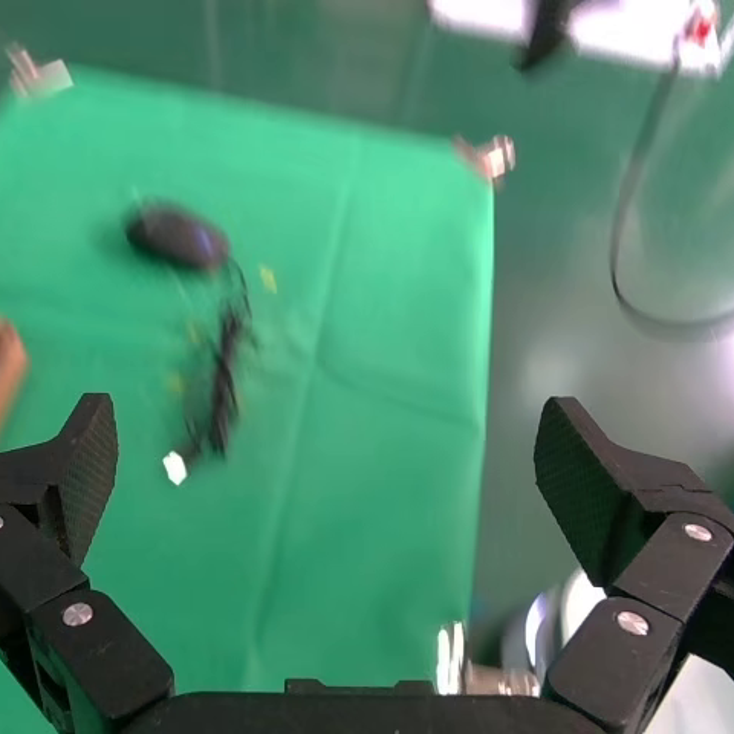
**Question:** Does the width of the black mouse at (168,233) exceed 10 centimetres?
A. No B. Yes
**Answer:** A

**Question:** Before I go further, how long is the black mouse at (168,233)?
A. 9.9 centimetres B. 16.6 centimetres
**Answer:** A

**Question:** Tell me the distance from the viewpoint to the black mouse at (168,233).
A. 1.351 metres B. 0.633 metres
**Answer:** B

